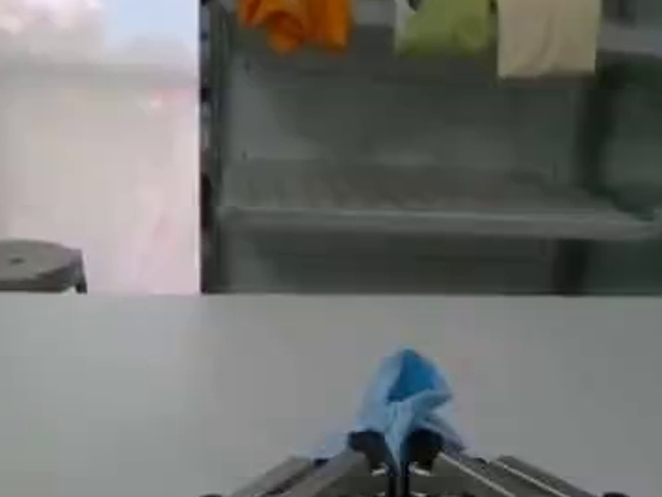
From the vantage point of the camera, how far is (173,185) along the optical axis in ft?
5.500

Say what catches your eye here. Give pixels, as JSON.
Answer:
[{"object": "T-shirt", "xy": [402, 397]}]

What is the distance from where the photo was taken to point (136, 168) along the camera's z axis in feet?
5.437

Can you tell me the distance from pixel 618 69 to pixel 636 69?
0.043m

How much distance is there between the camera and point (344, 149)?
4.952ft

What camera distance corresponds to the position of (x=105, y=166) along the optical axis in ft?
5.415

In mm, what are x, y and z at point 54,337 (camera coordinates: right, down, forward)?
(-221, 72, 497)

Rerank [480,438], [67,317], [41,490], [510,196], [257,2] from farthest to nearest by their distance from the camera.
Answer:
[510,196] > [257,2] > [67,317] > [480,438] > [41,490]

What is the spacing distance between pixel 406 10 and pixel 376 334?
2.316ft

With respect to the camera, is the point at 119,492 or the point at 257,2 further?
the point at 257,2

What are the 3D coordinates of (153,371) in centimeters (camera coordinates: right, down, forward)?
(-13.3, 9.2, 46.0)

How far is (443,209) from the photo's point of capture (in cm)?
121.9

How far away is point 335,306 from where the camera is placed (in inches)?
23.36

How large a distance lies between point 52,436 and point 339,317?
10.54 inches

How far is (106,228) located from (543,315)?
1375 millimetres

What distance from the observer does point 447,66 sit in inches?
57.95

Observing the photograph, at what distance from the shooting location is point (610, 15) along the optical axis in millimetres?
1468

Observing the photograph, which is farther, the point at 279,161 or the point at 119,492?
the point at 279,161
